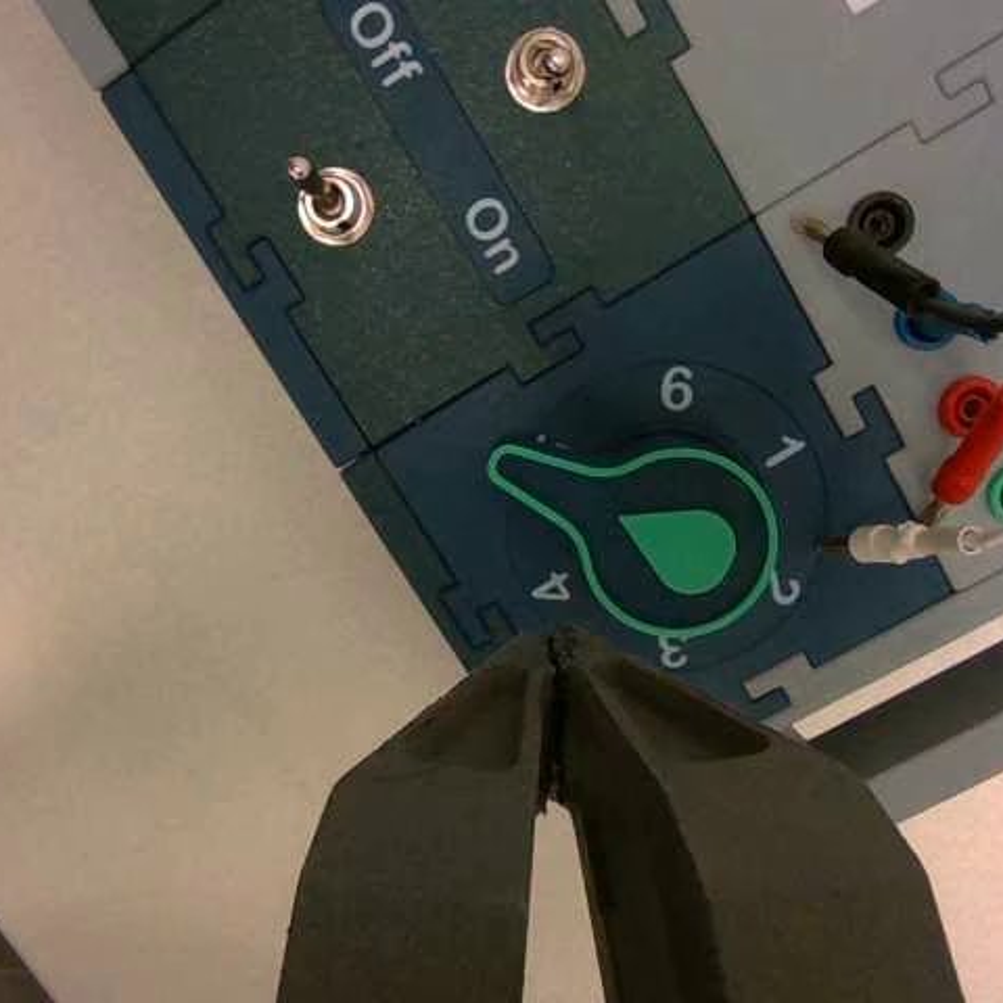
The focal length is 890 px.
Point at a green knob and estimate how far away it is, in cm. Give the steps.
Position in the image: (655, 550)
Edge pixels: (630, 627), (634, 457)
Size in pixels = sqrt((634 - 630)^2 + (627 - 457)^2) = 170 px
Real size: about 3.6 cm
Distance from the camera = focal length * real size / size in pixels = 890 * 3.6 / 170 = 18.8 cm
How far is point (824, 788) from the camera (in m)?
0.070
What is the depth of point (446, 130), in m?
0.191
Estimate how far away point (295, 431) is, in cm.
29.7
